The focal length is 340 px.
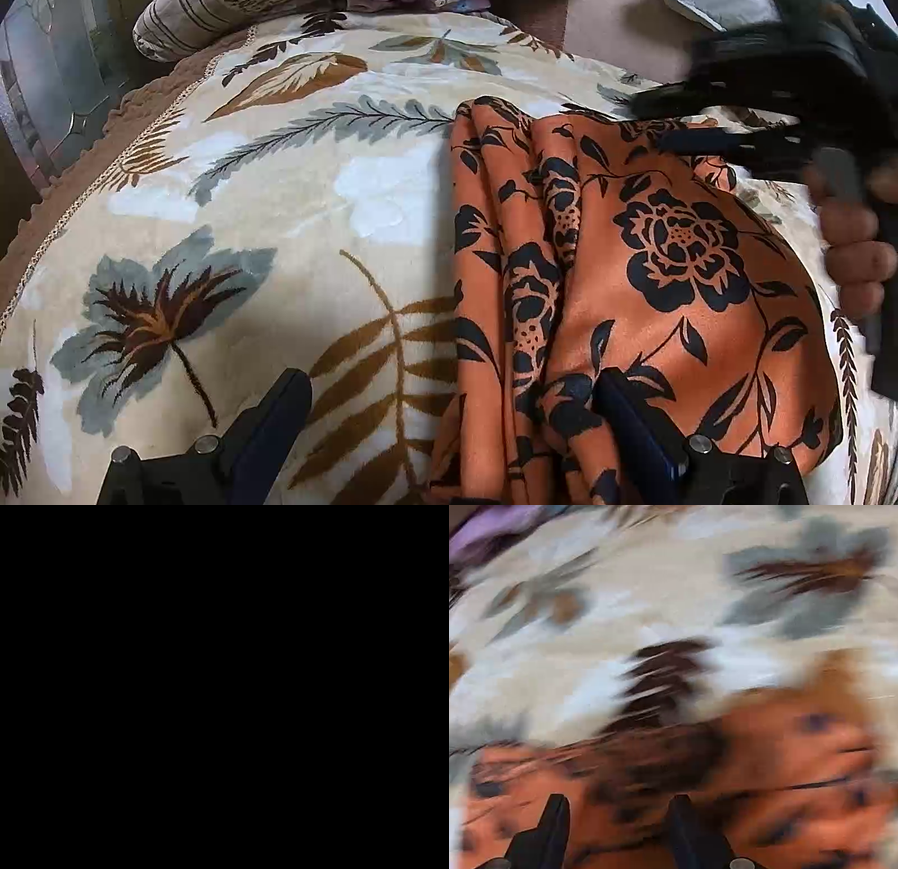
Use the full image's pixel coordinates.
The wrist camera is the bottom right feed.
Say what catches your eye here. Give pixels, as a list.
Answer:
- orange garment (799, 793)

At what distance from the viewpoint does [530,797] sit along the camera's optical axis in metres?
0.18

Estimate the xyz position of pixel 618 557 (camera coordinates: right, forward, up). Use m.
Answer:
(-0.051, 0.320, 0.132)

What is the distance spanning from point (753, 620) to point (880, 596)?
0.10 m

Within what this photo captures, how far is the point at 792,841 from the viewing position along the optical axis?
0.452 ft

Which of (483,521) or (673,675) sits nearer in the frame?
(673,675)

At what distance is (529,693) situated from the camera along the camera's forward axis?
10.36 inches

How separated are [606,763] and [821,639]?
15.6 centimetres

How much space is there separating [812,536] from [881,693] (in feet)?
0.51

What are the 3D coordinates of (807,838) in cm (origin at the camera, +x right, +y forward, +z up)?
(6.5, 13.6, -6.7)

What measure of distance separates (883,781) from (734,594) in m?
0.17

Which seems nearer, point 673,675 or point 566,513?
point 673,675

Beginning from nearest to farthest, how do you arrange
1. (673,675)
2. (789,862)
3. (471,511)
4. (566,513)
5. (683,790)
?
(789,862), (683,790), (673,675), (471,511), (566,513)

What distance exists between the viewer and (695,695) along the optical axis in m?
0.21

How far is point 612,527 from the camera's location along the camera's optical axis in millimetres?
343

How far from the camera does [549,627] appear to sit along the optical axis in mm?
300

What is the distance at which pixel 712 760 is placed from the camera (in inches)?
6.69

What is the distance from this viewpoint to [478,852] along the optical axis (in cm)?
16.2
